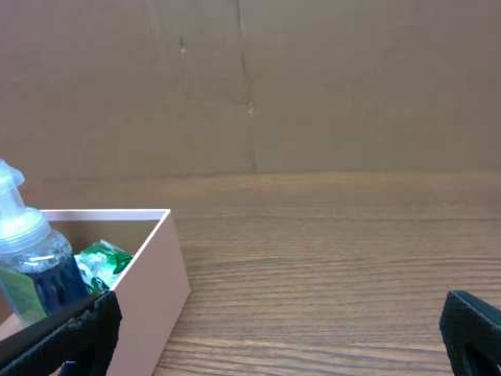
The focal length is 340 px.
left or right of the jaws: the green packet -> Left
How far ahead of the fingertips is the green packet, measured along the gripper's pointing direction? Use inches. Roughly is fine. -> About 6 inches
